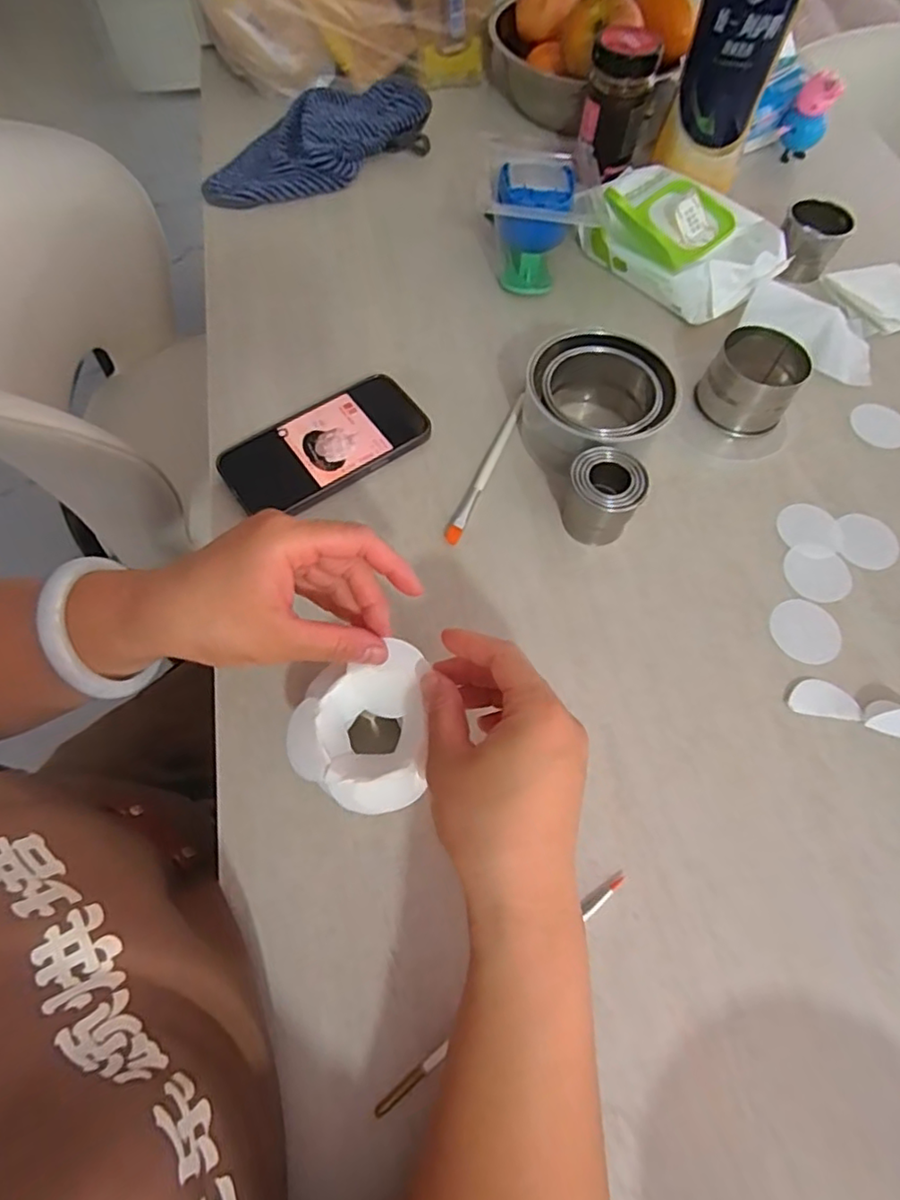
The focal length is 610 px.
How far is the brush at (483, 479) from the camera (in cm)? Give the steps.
Edges: (523, 393), (448, 543)
Real size across the view ≈ 13.2 cm
Size in pixels = √((523 − 448)² + (543 − 393)²) = 168 px
Distance = focal length × real size ÷ size in pixels = 610 × 13.2 ÷ 168 = 47.9 cm
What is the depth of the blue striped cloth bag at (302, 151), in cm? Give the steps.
Edges: (201, 188), (428, 139)
Real size across the view ≈ 24.6 cm
Size in pixels = √((428 − 201)² + (188 − 139)²) = 232 px
Distance = focal length × real size ÷ size in pixels = 610 × 24.6 ÷ 232 = 64.7 cm
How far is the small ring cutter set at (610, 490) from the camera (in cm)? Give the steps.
Edges: (603, 447), (603, 546)
Real size across the view ≈ 7.2 cm
Size in pixels = 546 − 447 = 99 px
Distance = focal length × real size ÷ size in pixels = 610 × 7.2 ÷ 99 = 44.4 cm
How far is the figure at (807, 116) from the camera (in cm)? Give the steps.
Edges: (835, 74), (782, 162)
Real size across the view ≈ 11.3 cm
Size in pixels = √((835 − 782)² + (162 − 74)²) = 103 px
Distance = focal length × real size ÷ size in pixels = 610 × 11.3 ÷ 103 = 66.9 cm
